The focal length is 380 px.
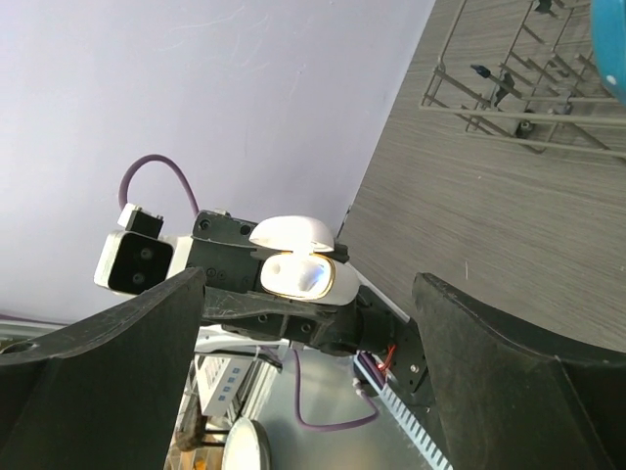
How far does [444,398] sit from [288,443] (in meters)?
0.729

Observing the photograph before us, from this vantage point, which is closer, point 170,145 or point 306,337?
point 306,337

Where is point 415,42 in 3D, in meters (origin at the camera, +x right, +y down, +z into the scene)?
(0.201, -0.383, 0.761)

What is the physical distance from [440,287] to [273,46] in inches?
25.76

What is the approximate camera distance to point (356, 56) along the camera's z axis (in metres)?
0.727

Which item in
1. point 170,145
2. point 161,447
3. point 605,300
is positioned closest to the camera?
point 161,447

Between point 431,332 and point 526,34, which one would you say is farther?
point 526,34

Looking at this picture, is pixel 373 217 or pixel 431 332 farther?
pixel 373 217

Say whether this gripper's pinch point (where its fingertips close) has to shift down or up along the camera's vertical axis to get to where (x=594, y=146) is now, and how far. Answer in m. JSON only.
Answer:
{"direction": "up", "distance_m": 0.107}

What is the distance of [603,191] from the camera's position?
1.202 feet

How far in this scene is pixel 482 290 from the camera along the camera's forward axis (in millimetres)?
456

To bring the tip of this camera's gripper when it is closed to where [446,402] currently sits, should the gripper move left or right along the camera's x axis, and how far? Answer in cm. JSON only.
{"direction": "right", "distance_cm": 4.2}

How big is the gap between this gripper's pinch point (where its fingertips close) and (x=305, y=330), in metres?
0.117

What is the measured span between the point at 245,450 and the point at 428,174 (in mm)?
652

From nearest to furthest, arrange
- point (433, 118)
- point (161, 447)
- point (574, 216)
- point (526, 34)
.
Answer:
point (161, 447), point (574, 216), point (526, 34), point (433, 118)

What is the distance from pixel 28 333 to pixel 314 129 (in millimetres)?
618

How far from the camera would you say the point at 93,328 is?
8.6 cm

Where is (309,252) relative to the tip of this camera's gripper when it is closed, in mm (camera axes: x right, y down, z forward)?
(0, -9, 39)

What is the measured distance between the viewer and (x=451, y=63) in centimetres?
59.9

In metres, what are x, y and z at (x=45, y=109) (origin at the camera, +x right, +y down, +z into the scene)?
(-0.408, -0.190, 0.575)

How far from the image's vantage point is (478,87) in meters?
0.537

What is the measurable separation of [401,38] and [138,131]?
524 millimetres

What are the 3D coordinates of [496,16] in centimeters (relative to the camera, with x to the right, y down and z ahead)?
(25.9, -31.1, 54.0)

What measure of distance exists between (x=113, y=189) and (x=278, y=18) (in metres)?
0.407

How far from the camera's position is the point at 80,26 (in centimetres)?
55.6

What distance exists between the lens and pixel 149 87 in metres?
0.617

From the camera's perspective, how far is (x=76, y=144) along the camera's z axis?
23.89 inches
